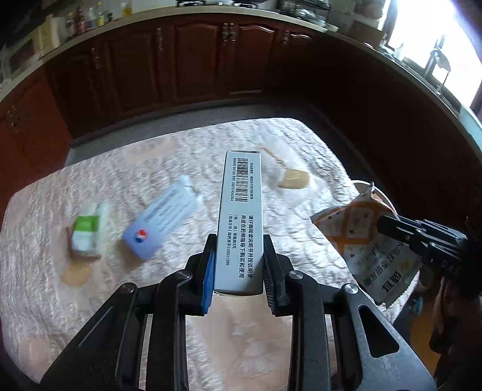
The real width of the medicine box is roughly 2.7 centimetres.
